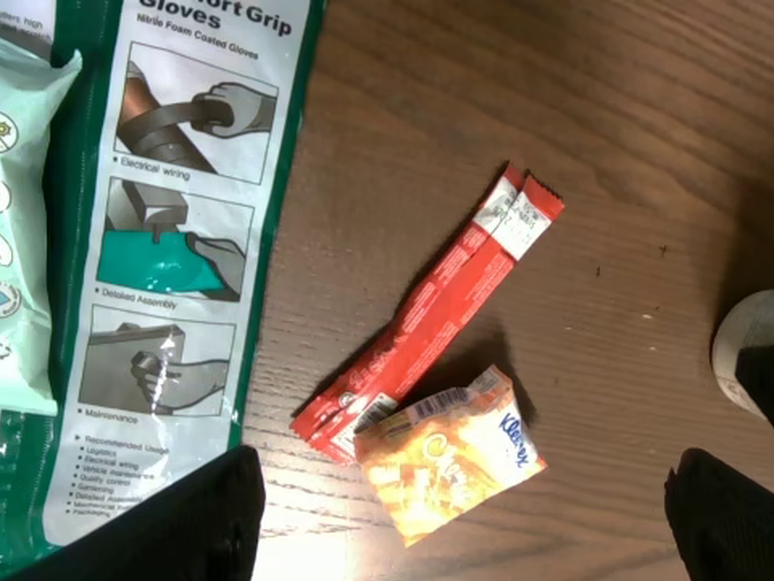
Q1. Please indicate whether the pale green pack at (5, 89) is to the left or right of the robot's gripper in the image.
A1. left

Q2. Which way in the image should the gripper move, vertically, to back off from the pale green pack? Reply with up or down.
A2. down

